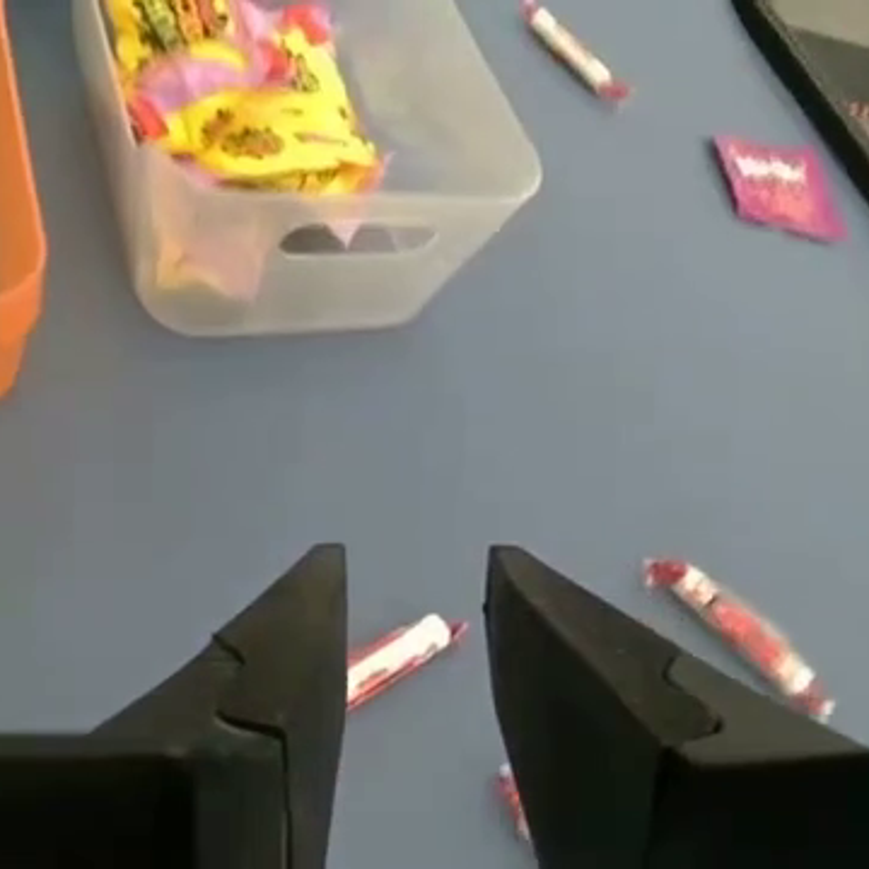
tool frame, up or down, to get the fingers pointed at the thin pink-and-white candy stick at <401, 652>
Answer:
down
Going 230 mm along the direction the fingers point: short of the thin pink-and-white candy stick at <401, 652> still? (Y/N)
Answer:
N
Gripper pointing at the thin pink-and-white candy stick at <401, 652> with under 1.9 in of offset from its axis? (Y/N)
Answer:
N
